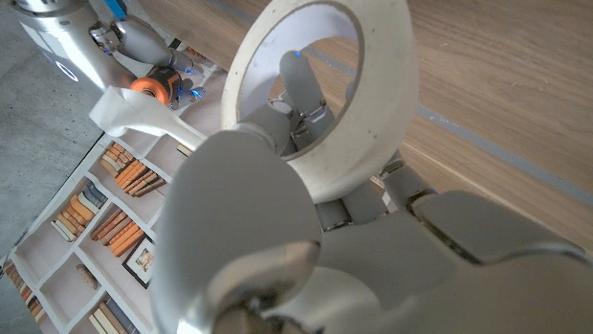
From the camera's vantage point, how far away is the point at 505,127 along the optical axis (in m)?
0.281

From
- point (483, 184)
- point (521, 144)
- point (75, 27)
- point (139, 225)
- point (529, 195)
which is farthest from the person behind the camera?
point (139, 225)

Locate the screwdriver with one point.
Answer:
[153, 87]

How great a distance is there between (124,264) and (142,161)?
0.949 feet

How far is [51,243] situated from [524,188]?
118.9 cm

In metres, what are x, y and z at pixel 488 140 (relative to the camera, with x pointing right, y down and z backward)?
(0.274, -0.035, -0.309)

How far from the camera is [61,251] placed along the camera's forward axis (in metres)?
0.642

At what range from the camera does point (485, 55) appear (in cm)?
23.4

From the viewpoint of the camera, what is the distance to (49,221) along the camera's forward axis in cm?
68.4

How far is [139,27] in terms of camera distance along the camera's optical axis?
0.749 ft

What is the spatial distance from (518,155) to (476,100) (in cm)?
10.2

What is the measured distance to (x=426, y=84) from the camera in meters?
0.304

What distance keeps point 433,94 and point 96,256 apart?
2.977 ft

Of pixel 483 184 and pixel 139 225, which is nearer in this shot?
pixel 483 184

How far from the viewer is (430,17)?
239 millimetres

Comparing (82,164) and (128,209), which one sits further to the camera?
(82,164)

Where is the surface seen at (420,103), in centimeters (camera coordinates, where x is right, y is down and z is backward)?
(19.1, -8.9, -33.4)

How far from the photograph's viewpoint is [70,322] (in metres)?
0.565
